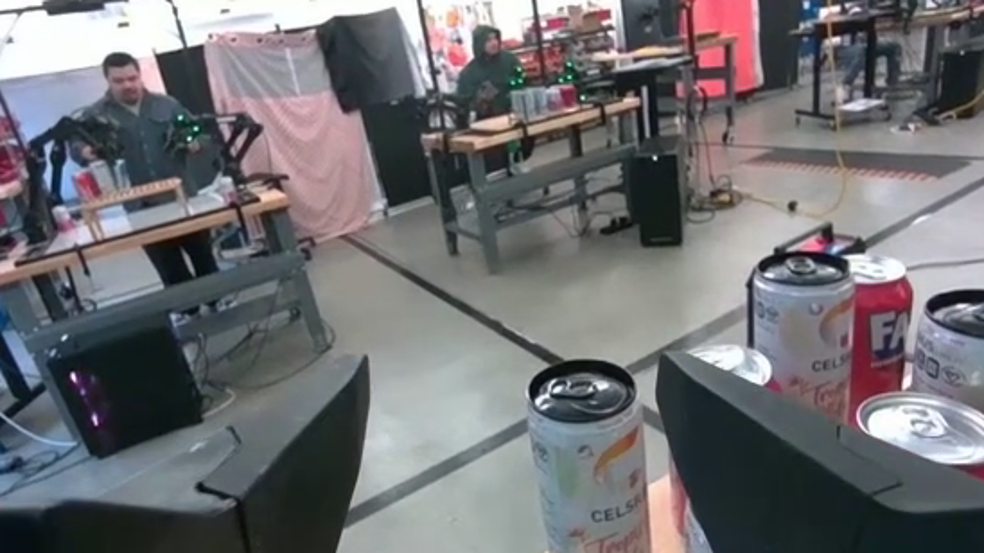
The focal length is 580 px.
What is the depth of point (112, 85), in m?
3.006
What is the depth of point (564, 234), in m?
4.091
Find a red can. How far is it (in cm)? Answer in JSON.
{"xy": [884, 293], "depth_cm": 40.3}
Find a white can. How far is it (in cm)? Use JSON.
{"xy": [584, 417], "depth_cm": 27.2}
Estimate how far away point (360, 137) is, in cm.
521.4
